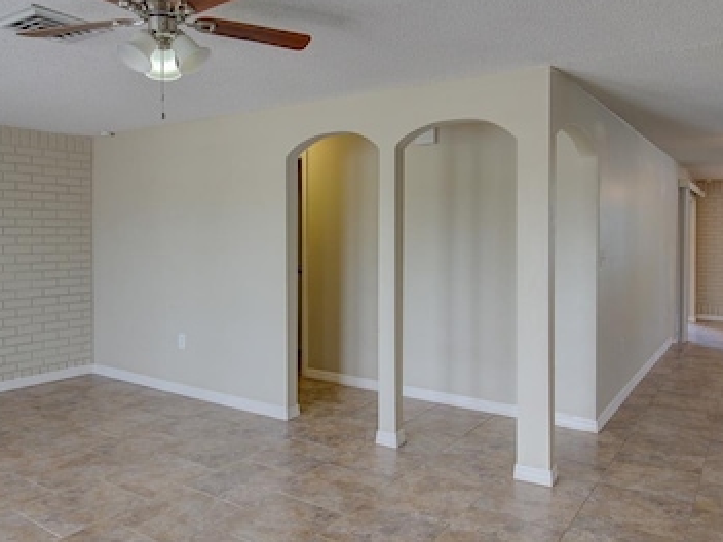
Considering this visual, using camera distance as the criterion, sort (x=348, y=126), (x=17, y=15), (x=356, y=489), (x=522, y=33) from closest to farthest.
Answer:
(x=17, y=15)
(x=522, y=33)
(x=356, y=489)
(x=348, y=126)

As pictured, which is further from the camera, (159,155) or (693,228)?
(693,228)

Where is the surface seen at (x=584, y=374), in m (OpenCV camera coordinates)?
(1.59, 0.73, 4.42)

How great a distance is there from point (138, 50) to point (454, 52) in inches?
63.2

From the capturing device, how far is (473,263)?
4921 millimetres

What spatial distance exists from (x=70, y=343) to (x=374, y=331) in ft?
9.80

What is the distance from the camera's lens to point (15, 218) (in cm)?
537

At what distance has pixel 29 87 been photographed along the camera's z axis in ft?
12.3

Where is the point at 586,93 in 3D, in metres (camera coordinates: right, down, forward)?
(1.47, -1.17, 3.92)

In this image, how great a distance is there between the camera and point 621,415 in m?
4.82

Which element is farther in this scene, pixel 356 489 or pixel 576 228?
pixel 576 228

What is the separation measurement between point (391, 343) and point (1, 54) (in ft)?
9.24

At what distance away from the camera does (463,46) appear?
2908 millimetres

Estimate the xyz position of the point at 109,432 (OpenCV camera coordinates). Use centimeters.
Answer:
(-180, 114, 434)

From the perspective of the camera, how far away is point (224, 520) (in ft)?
10.0

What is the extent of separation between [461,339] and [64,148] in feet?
13.6

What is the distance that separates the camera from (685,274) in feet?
27.3

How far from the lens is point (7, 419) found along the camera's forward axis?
4.59m

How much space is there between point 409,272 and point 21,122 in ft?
11.7

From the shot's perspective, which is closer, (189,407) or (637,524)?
(637,524)

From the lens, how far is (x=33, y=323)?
555 cm

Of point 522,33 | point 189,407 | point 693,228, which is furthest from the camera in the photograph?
point 693,228

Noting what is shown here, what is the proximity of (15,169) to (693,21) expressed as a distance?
534 cm
